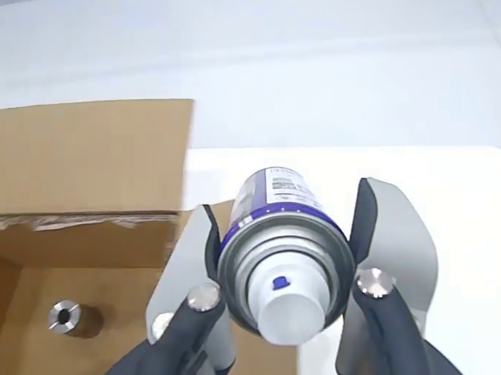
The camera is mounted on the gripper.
After swapping the positions of the white cap at (x=288, y=287) and the metal cylinder at (x=71, y=319) in an editor, which side of the white cap at (x=288, y=287) is the metal cylinder at (x=71, y=319) on, right or left?
right

If a grayscale depth render shows close things white and distant things black, which would be whiter, the white cap at (x=288, y=287) or the metal cylinder at (x=71, y=319)?
the white cap

If the white cap at (x=288, y=287) and the metal cylinder at (x=71, y=319) swapped places, on which side of the metal cylinder at (x=71, y=319) would the white cap at (x=288, y=287) then be in the image, left or right?
left

Scanning the photo bottom row first and moving up, which gets encountered earlier, the spray can at (x=285, y=257) or the metal cylinder at (x=71, y=319)?
the metal cylinder

In a depth image where larger numbers mean farther from the camera, which would have the larger value, the metal cylinder at (x=71, y=319) or the white cap at (x=288, y=287)?
the metal cylinder

